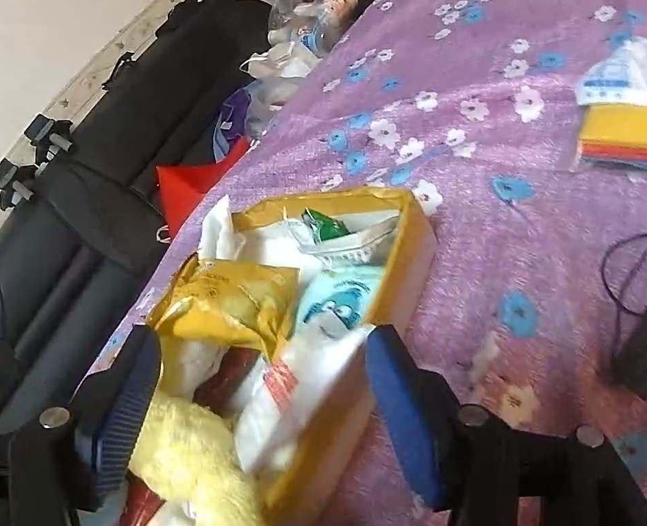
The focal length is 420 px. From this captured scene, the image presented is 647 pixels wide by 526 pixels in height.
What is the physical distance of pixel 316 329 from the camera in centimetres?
19.0

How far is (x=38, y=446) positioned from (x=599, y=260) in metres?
0.228

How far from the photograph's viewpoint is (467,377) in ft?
0.619

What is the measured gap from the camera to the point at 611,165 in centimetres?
19.9

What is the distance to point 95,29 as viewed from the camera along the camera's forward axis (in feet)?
3.743

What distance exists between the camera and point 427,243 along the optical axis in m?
0.234

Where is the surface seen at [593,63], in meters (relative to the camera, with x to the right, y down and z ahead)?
(0.211, -0.140, 0.243)

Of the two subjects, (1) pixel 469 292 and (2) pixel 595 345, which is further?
(1) pixel 469 292

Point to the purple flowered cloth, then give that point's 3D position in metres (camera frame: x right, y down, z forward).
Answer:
[539, 48], at (0.189, -0.172, 0.287)

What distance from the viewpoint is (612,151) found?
7.40 inches

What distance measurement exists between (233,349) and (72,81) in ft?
4.378

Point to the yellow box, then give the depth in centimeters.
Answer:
(411,240), 21.7 centimeters

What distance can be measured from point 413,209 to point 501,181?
0.068m

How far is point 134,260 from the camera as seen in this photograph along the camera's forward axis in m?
1.053

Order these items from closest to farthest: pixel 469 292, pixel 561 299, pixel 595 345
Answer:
1. pixel 595 345
2. pixel 561 299
3. pixel 469 292

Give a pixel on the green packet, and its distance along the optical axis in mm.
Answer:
(324, 226), 236 mm

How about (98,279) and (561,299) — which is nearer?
(561,299)

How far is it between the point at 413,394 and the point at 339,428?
9.6cm

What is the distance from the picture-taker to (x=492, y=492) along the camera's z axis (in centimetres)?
6.3

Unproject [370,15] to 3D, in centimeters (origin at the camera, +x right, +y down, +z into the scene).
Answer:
(7.5, -33.7, 50.8)
